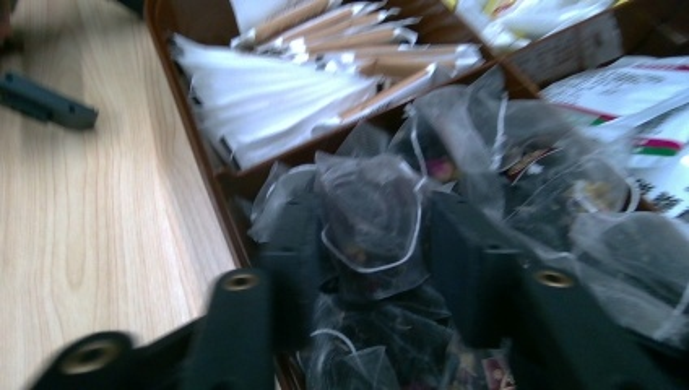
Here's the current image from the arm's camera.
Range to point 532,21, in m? The depth is 0.163 m.
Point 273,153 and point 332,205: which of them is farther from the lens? Point 273,153 is further away.
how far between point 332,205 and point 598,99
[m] My estimate is 0.137 m.
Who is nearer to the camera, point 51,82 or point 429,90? Going with point 429,90.
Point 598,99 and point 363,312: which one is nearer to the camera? Looks like point 363,312.
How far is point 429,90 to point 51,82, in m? Straight line: 0.242 m.
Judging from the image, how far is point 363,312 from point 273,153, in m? I get 0.065 m.
